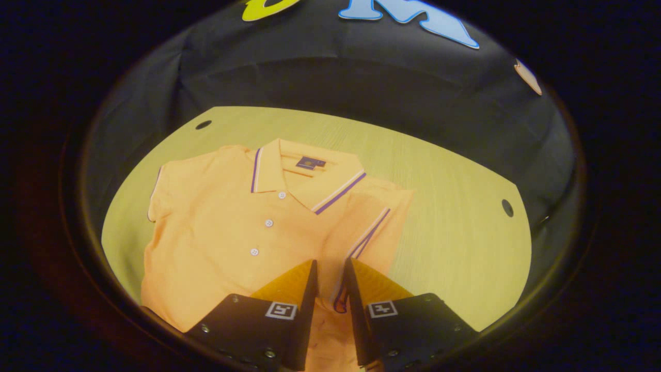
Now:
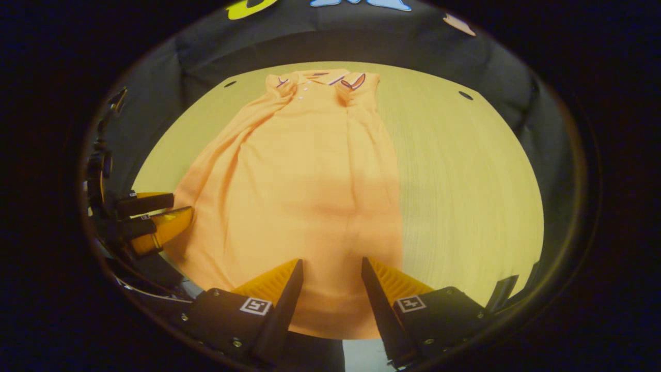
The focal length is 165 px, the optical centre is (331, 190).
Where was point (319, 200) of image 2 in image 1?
out of view
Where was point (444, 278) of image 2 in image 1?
out of view
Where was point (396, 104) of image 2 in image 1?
hidden
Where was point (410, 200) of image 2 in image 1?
out of view
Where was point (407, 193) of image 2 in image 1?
out of view
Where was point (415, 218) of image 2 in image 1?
out of view
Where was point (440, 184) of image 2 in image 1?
out of view
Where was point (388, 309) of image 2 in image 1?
on the gripper
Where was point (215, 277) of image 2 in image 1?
out of view
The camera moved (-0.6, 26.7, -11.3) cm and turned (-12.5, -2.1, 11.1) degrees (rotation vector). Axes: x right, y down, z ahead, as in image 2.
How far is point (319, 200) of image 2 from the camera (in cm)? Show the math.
Match in image 1: out of view, so can't triangulate
Depth ≈ 17.5 cm
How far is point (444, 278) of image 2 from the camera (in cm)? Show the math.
Match in image 1: out of view, so can't triangulate
Depth ≈ 12.2 cm
